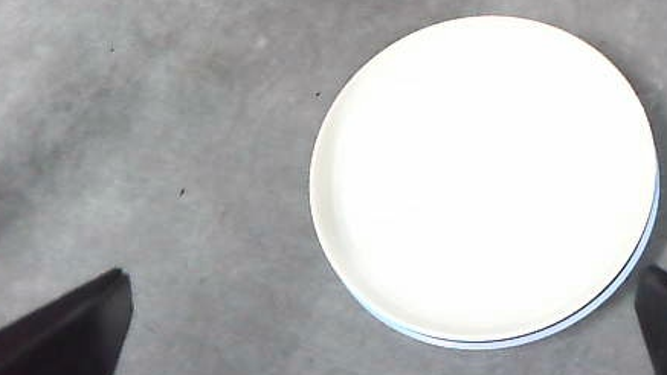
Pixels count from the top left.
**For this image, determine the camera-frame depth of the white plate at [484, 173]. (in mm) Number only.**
434

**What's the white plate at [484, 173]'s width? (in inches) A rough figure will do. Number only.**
8

